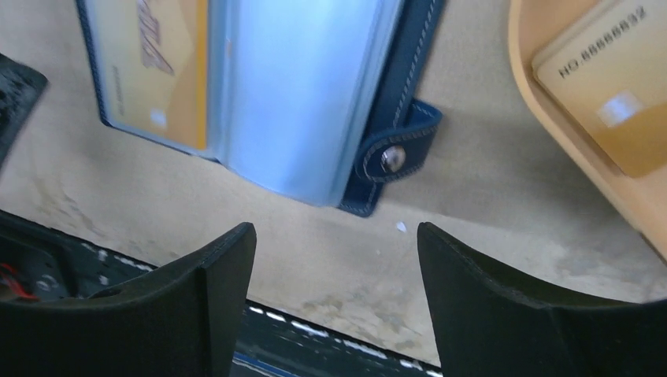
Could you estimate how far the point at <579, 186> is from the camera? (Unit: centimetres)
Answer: 13.5 centimetres
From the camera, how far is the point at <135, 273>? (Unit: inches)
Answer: 10.3 inches
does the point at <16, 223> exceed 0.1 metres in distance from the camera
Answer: yes
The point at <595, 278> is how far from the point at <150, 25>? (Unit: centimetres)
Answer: 22.8 centimetres
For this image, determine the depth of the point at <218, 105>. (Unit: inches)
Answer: 6.2 inches
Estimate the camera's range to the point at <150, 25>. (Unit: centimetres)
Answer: 14.8 centimetres
